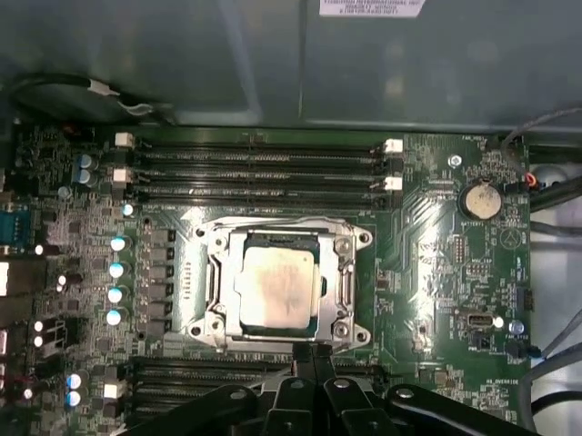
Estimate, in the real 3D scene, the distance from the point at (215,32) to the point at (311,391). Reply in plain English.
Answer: The point at (215,32) and the point at (311,391) sit about 0.122 meters from each other.
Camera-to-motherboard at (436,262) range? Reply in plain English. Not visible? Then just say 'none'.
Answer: The motherboard at (436,262) sits 0.206 meters from the camera.
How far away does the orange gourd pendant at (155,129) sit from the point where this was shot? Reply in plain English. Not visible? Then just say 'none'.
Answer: none
